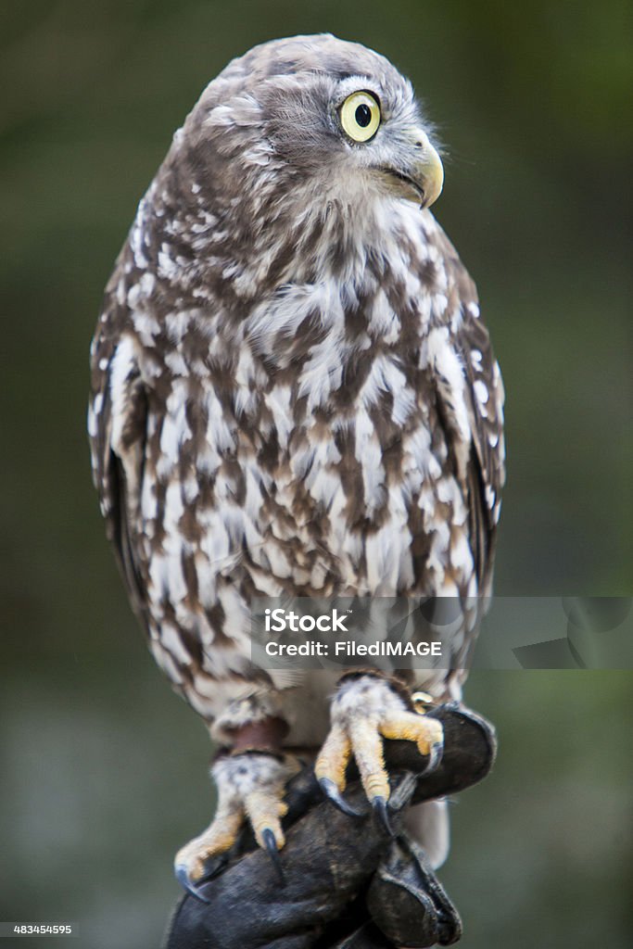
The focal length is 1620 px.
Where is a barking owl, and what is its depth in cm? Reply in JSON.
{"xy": [294, 417], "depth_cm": 61.8}
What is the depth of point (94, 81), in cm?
70.8
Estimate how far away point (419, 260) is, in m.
0.626
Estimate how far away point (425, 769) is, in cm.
59.0
